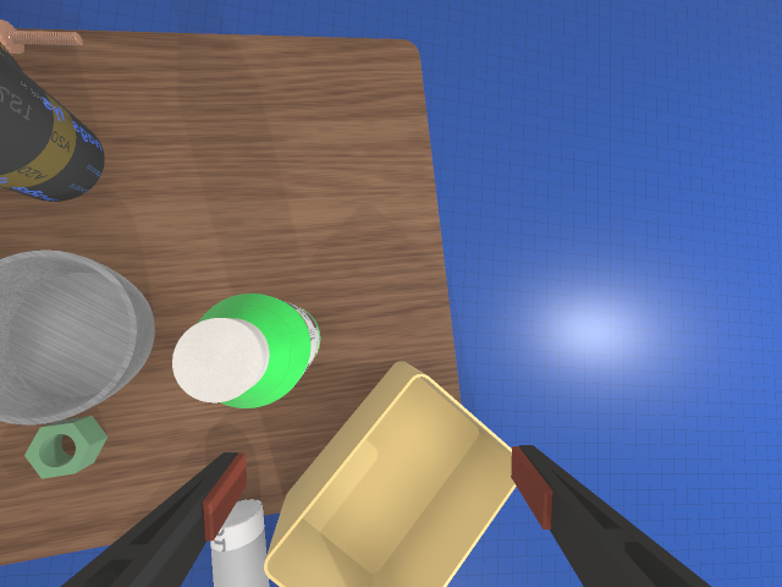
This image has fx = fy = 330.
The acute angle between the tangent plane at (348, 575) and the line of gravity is 0°.
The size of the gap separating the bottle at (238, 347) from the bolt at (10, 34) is 9.3 inches.
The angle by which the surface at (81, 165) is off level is 86°.
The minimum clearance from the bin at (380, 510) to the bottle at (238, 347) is 2.0 inches.
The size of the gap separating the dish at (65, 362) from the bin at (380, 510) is 5.2 inches.
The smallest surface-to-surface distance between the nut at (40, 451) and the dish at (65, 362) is 0.3 inches.
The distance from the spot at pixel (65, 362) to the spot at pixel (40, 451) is 2.2 inches.
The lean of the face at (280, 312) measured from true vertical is 27°.
